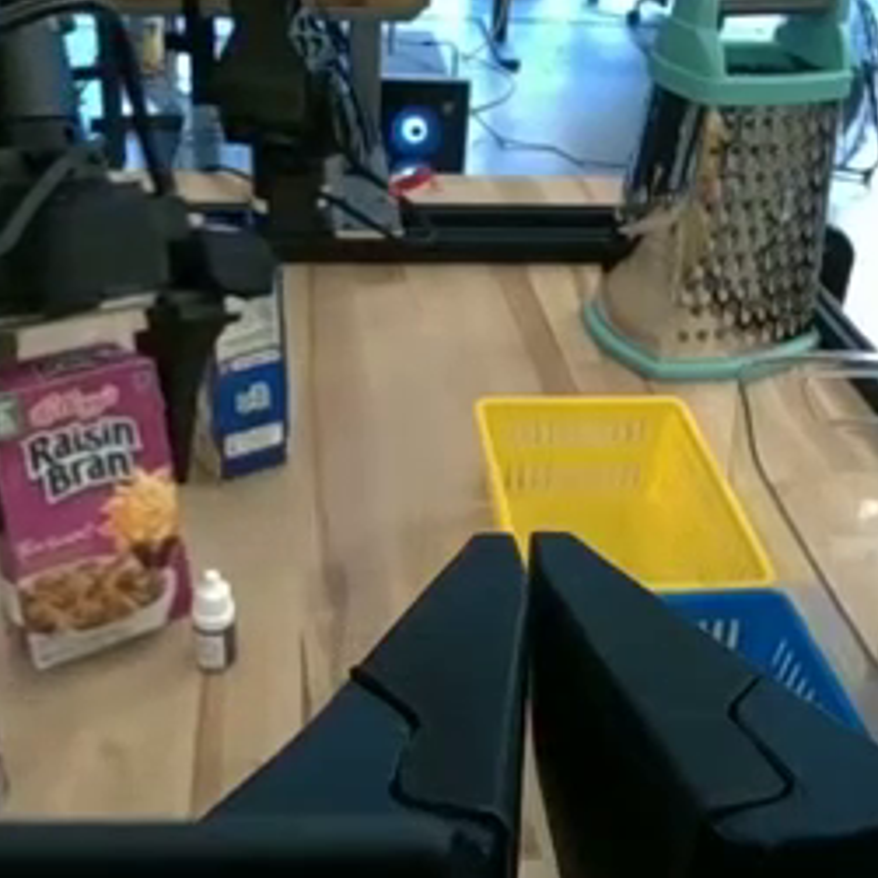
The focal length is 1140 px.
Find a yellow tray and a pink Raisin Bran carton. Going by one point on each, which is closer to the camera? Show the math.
Yellow tray: pixel (603, 473), depth ≈ 60.5 cm
Pink Raisin Bran carton: pixel (89, 550), depth ≈ 46.5 cm
Depths: 46.5 < 60.5
Closer to the camera: pink Raisin Bran carton
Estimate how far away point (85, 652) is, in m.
0.491
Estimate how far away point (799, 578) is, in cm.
57.3
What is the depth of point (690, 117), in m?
0.670
